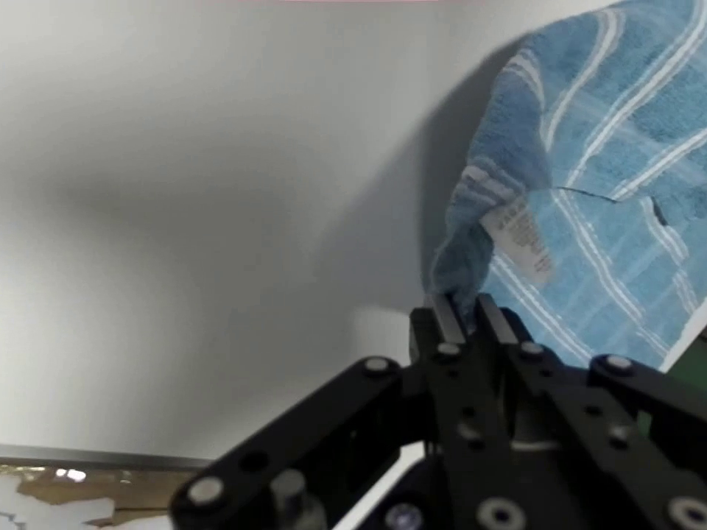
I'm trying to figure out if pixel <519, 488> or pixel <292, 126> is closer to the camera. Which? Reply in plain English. Pixel <519, 488> is in front.
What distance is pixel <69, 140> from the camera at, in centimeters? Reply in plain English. 16.8 centimetres, roughly.
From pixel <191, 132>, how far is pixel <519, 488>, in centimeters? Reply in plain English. Roughly 16.2 centimetres in a straight line.
